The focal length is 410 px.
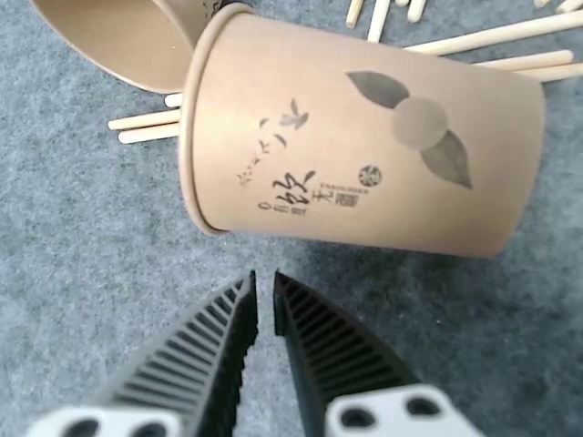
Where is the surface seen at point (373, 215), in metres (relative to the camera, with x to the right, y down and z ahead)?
(0.020, -0.001, 0.097)

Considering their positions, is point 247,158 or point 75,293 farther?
point 75,293

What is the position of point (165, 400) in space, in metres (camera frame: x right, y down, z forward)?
(-0.024, 0.035, 0.080)

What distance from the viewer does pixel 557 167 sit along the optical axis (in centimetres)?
13.8

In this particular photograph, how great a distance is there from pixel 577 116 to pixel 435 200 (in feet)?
0.283

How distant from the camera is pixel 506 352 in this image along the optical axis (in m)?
0.127

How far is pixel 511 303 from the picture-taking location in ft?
0.429

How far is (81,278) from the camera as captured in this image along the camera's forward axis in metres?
0.173

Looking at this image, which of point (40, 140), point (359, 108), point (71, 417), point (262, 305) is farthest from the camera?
point (40, 140)

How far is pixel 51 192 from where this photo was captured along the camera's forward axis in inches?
7.42

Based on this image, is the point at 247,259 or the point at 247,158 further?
the point at 247,259

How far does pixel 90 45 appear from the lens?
174mm

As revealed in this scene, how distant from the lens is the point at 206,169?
9.9 cm

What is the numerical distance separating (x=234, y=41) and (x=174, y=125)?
0.285 ft

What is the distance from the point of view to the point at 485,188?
0.092 metres

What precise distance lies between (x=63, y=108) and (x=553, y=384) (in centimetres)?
22.8

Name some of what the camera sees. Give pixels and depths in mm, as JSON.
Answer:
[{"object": "paper cup", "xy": [364, 155], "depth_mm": 91}, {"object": "grey carpet", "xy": [83, 274], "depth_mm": 173}]

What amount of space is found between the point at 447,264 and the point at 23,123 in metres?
0.206
